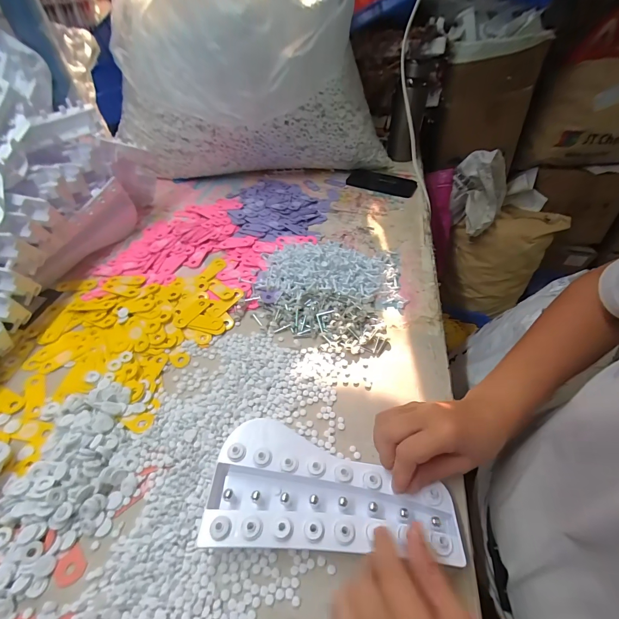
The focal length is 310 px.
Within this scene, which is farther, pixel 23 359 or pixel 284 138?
pixel 284 138

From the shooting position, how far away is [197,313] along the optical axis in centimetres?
47.7

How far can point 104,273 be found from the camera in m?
0.54

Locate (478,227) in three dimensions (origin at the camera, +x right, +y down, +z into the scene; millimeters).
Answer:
(558, -269, 1026)

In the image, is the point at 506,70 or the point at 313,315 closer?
the point at 313,315

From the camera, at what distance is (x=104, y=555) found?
290 millimetres

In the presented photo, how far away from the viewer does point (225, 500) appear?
29.5 centimetres

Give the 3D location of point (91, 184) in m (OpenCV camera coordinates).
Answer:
(-0.373, -0.214, 0.533)

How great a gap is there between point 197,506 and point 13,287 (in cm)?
36.8

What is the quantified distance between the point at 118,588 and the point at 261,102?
732 millimetres

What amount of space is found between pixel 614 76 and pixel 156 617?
164.1 centimetres

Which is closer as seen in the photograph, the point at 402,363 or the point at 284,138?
the point at 402,363

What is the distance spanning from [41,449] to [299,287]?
368 mm

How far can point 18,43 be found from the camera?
0.50 meters

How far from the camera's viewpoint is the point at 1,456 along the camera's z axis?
319mm

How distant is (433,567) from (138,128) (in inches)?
35.74

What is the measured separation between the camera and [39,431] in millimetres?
366

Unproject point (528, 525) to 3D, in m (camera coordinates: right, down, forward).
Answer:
(0.196, 0.193, 0.278)

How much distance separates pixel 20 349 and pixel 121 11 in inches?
25.40

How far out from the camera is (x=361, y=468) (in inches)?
12.16

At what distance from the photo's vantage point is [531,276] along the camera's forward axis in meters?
1.15

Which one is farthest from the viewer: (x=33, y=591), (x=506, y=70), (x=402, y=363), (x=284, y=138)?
(x=506, y=70)

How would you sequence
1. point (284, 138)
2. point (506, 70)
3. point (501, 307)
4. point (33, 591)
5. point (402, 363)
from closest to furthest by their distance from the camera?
point (33, 591), point (402, 363), point (284, 138), point (506, 70), point (501, 307)
